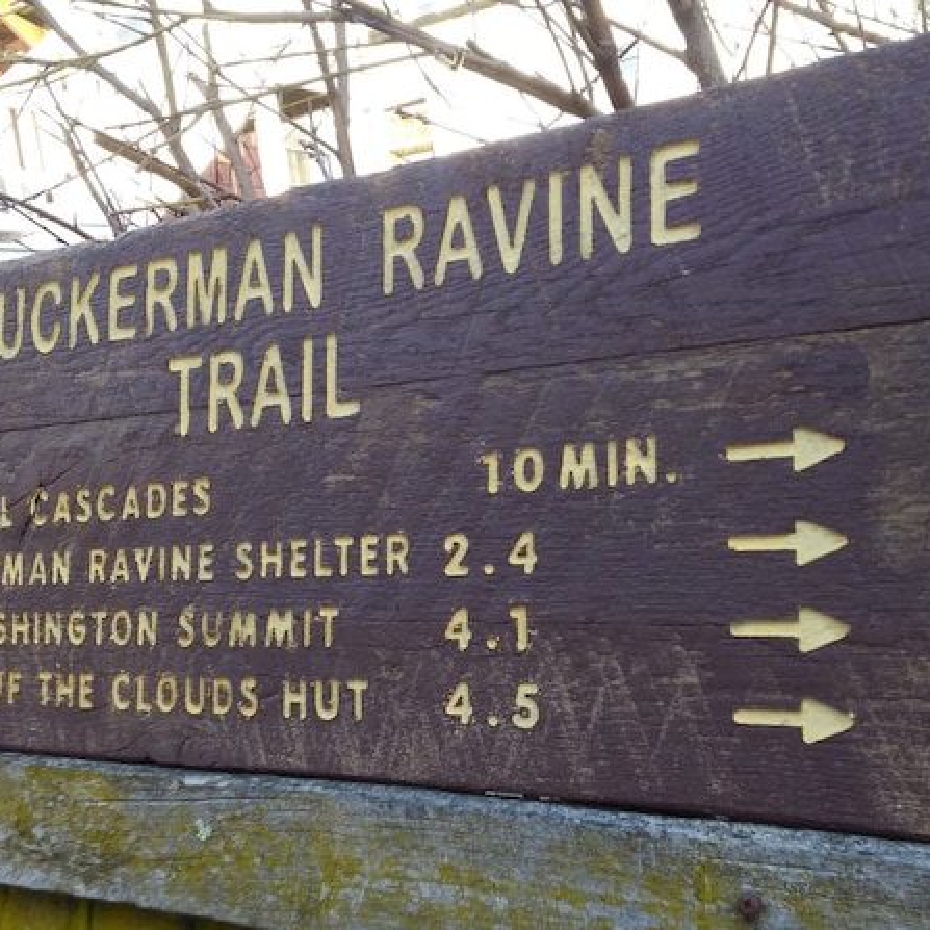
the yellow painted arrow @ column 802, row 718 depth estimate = 1.1 metres
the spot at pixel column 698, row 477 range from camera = 1.2 metres
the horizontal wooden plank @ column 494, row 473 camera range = 1.3 metres
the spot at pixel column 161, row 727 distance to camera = 1.4 metres
